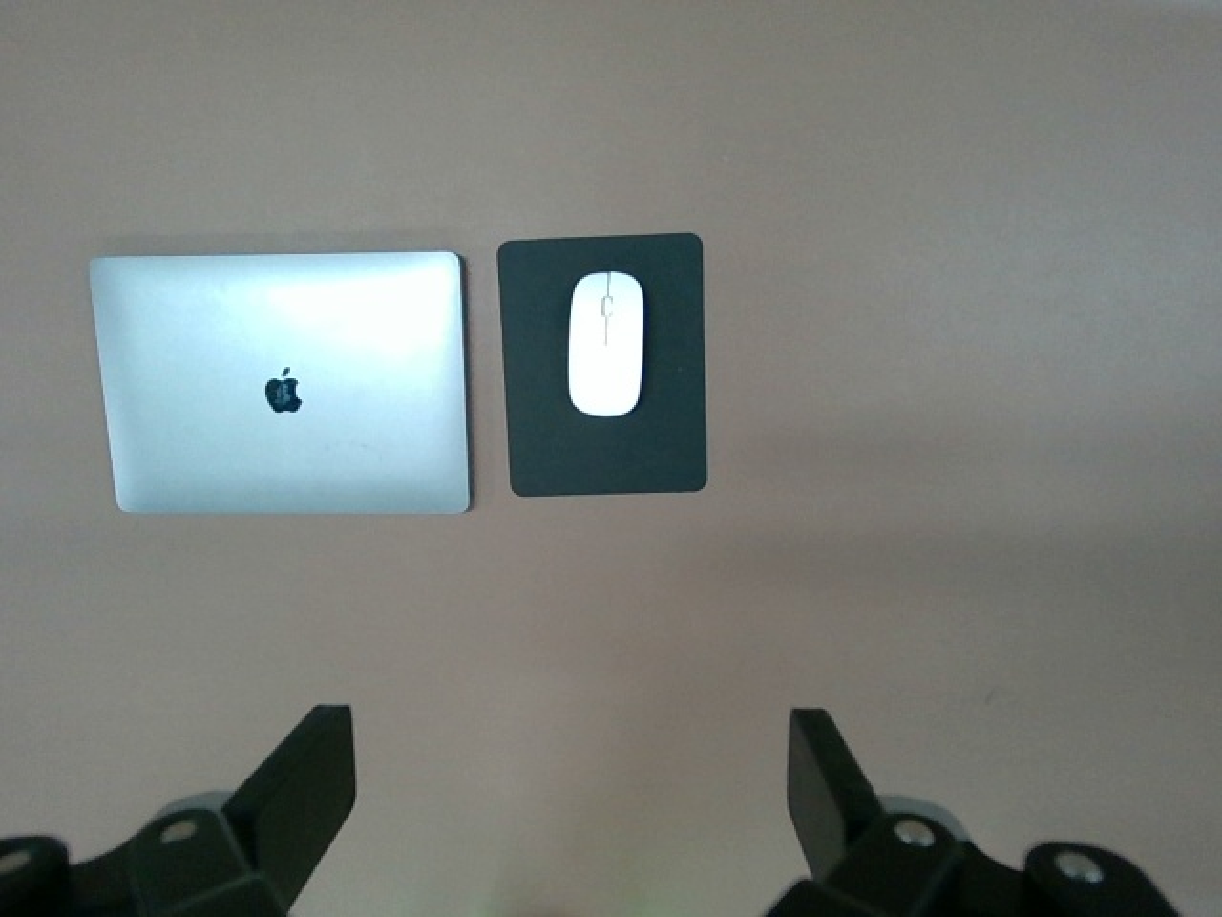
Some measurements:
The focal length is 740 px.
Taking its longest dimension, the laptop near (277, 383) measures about twelve inches.
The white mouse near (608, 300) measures two inches across.
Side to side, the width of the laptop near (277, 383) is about eight inches.
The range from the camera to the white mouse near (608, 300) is twenty-three inches.
